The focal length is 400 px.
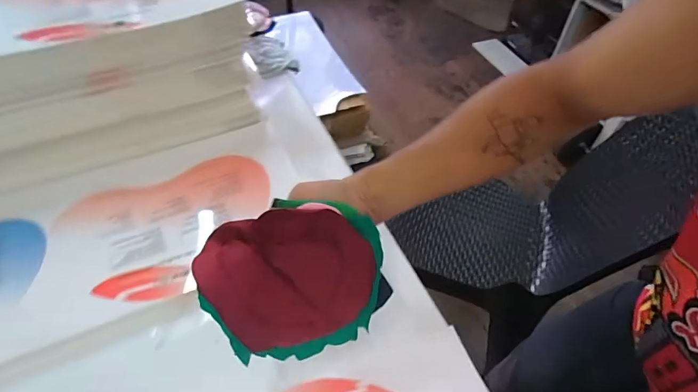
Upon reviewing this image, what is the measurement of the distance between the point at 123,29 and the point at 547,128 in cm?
54.0

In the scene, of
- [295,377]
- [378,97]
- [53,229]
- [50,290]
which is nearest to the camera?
[295,377]

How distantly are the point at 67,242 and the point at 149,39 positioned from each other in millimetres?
297

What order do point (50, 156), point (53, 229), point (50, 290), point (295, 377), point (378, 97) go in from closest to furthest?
point (295, 377) < point (50, 290) < point (53, 229) < point (50, 156) < point (378, 97)

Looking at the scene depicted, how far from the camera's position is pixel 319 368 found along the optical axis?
18.04 inches

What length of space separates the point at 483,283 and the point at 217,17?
74.0cm

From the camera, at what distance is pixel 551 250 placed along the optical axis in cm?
94.2

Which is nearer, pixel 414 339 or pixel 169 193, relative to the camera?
pixel 414 339

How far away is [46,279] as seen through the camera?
511 mm

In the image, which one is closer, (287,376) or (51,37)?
(287,376)

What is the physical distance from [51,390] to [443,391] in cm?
43.1

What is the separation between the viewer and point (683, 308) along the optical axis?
0.898 feet

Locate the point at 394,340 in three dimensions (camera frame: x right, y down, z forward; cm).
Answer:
(5.5, 17.6, 48.8)

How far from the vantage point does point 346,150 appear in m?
1.606

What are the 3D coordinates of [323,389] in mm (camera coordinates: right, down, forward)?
(-28, 215, 446)

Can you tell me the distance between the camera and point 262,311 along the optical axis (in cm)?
38.0

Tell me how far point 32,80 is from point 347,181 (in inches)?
17.71

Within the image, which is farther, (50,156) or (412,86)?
(412,86)

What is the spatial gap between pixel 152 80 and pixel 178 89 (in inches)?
1.50

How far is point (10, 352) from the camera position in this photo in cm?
45.1

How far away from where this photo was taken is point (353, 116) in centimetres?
148.0

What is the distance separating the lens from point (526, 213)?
103.8 cm

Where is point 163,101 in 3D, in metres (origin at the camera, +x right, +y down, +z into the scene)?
(-0.285, -0.145, 0.619)
